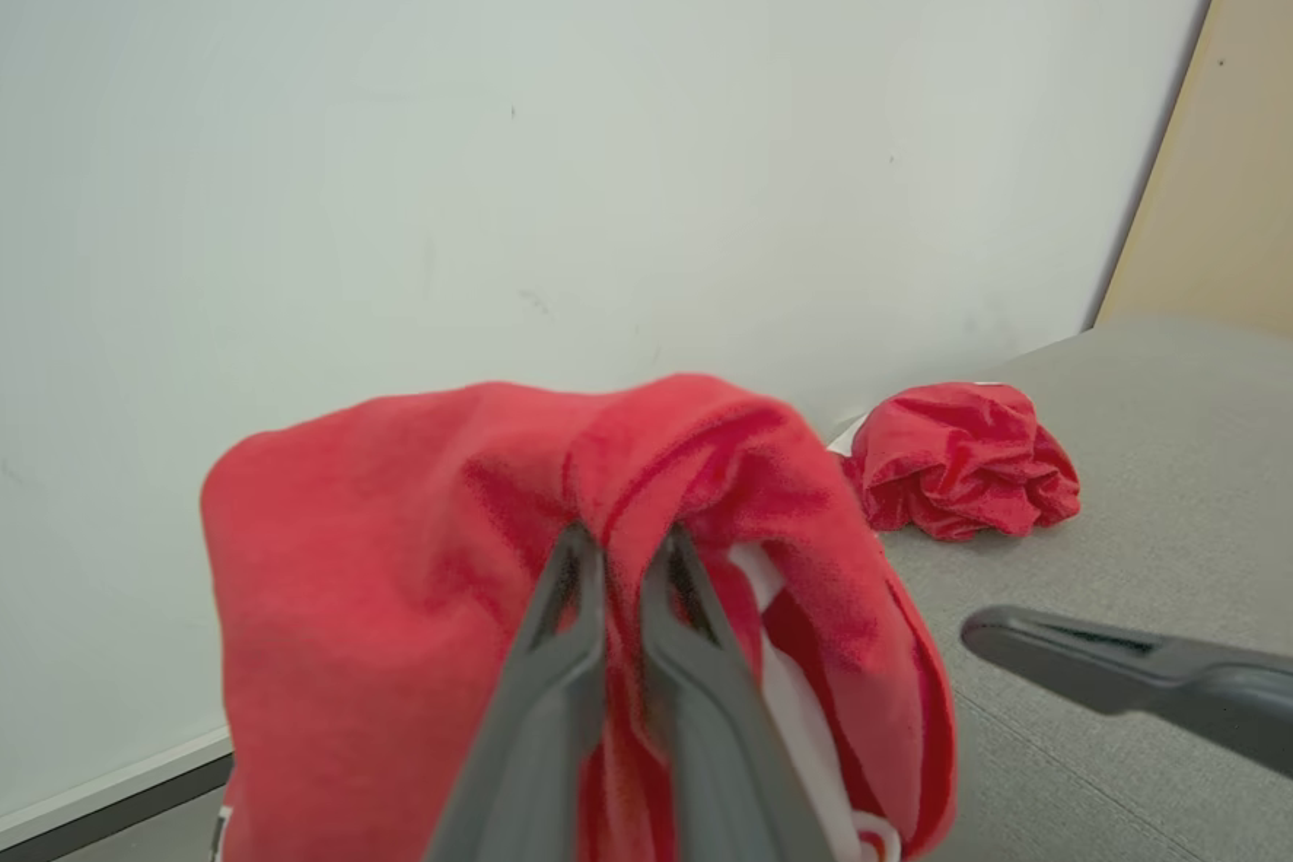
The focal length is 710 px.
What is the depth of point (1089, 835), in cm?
37.1
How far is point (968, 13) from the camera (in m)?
0.870
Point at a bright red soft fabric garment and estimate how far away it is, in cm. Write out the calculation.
Position in the image: (958, 468)
Edges: (952, 382), (966, 538)
Size in the image = sqrt((966 - 952)^2 + (538 - 382)^2) = 157 px
Physical size: about 11.0 cm
Depth = focal length * physical size / size in the image = 710 * 11.0 / 157 = 49.7 cm
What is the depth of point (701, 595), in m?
0.088
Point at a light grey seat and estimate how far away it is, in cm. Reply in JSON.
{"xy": [1263, 449], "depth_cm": 60.6}
